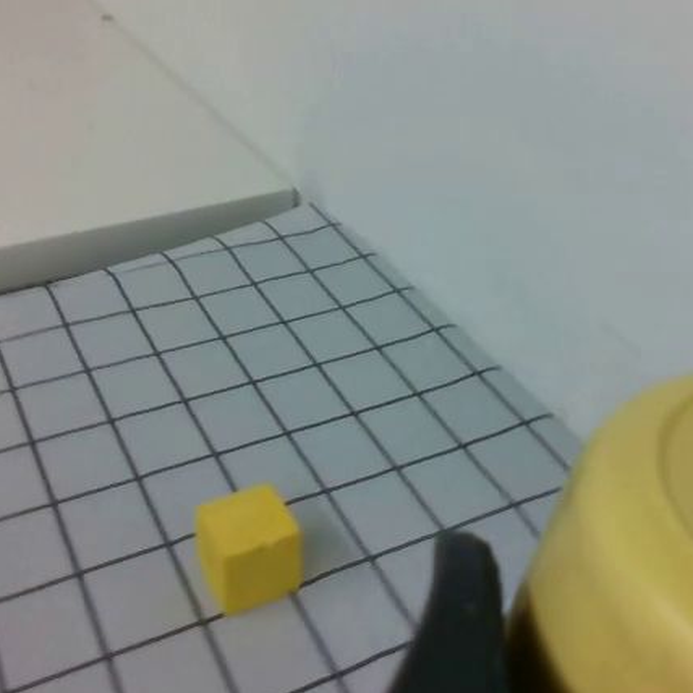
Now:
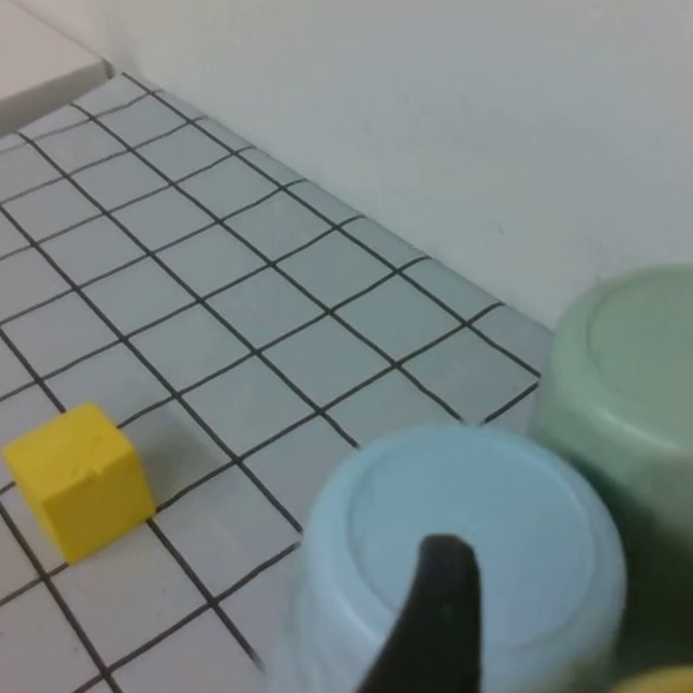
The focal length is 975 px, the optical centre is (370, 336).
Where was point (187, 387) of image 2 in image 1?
[335, 486]
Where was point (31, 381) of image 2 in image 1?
[208, 454]
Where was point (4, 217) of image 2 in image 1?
[199, 309]
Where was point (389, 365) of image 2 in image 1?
[507, 503]
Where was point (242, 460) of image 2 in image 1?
[374, 559]
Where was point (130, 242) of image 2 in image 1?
[301, 351]
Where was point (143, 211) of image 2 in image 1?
[314, 326]
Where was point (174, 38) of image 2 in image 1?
[365, 185]
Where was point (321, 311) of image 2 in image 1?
[455, 444]
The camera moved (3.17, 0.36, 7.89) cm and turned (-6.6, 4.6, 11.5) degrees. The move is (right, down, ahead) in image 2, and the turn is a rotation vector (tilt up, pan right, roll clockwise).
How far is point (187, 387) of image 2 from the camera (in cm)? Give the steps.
Match in image 1: (335, 486)
Lens distortion: small
With the camera's turn undone = (335, 486) rotated by (6.6, -4.6, -11.5) degrees = (277, 385)
Parallax in x = 277 - 187 = 90 px
Pixels from centre = 277 - 370 = -93 px
Depth = (focal length · move right - pixels from centre · move ahead) / parallax = (975 · 3.17 - (-93) · 7.89) / 90 = (3090.75 - (-733.77)) / 90 = 3824.52 / 90 = 42.5 cm
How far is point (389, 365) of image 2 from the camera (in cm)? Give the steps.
Match in image 1: (507, 503)
Lens distortion: small
With the camera's turn undone = (507, 503) rotated by (6.6, -4.6, -11.5) degrees = (446, 367)
Parallax in x = 446 - 389 = 57 px
Pixels from centre = 446 - 370 = 76 px
Depth = (focal length · move right - pixels from centre · move ahead) / parallax = (975 · 3.17 - 76 · 7.89) / 57 = (3090.75 - 599.64) / 57 = 2491.11 / 57 = 43.7 cm
